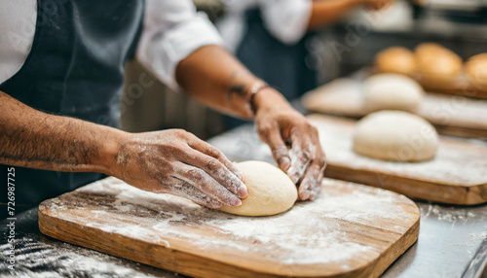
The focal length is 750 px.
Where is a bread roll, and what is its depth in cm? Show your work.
Position in the image: (437, 62)
Edge pixels: (414, 53), (461, 72)
Apparent size = √((461 - 414)² + (72 - 53)²) = 51 px
Real size ≈ 11.2 cm
Depth = focal length × real size / apparent size = 750 × 11.2 / 51 = 164.7 cm
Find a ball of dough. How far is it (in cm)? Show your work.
Position in the image: (395, 137)
Edge pixels: (354, 133), (437, 141)
Apparent size = √((437 - 354)² + (141 - 133)²) = 83 px
Real size ≈ 12.7 cm
Depth = focal length × real size / apparent size = 750 × 12.7 / 83 = 114.8 cm
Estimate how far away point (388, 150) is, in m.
1.12
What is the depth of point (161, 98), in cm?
207.8
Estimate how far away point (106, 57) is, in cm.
100.0
